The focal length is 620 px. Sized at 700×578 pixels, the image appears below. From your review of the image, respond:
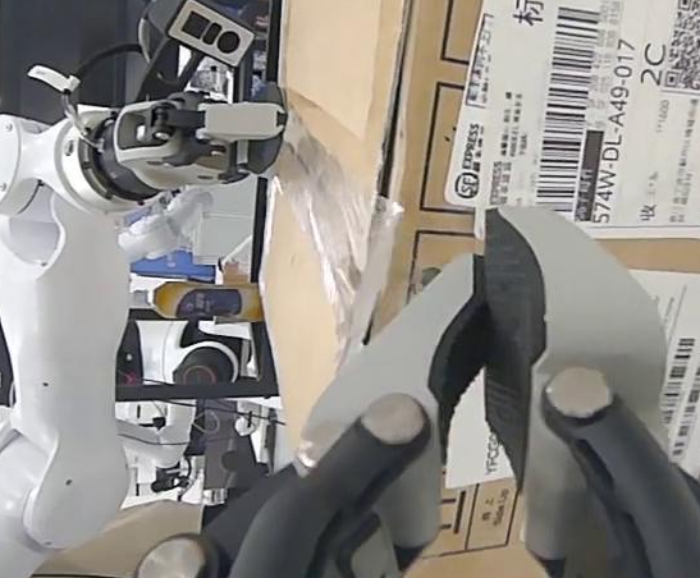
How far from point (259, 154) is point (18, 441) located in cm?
38.5

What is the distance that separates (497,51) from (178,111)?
30.0 centimetres

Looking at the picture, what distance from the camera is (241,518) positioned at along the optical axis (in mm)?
86

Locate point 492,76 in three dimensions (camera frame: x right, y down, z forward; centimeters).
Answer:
(3.6, -5.5, 15.9)

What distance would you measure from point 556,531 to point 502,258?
4.3 cm

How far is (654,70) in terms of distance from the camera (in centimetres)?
16.5

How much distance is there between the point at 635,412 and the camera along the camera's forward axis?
3.34 inches

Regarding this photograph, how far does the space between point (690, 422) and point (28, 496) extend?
59.2 cm

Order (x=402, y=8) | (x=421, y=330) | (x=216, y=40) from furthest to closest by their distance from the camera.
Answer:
(x=216, y=40) → (x=402, y=8) → (x=421, y=330)

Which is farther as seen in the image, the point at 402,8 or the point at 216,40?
the point at 216,40

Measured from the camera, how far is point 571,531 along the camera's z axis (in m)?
0.082

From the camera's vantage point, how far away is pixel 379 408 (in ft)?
0.288

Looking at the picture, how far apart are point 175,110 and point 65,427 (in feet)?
1.107

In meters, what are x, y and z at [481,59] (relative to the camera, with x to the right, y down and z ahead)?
(0.032, -0.059, 0.156)

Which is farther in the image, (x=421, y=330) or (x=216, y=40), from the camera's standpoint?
(x=216, y=40)

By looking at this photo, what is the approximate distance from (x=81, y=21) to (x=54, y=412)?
74.8 centimetres

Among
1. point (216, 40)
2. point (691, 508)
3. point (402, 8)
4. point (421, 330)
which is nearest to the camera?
point (691, 508)

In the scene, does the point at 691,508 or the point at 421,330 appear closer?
the point at 691,508

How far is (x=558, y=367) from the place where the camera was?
0.085 meters

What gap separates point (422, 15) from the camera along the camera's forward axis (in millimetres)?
150

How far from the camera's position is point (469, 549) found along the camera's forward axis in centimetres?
22.4

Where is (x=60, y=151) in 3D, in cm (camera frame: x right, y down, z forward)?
(-20.4, -9.7, 49.2)

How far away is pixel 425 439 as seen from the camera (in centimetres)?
8.3
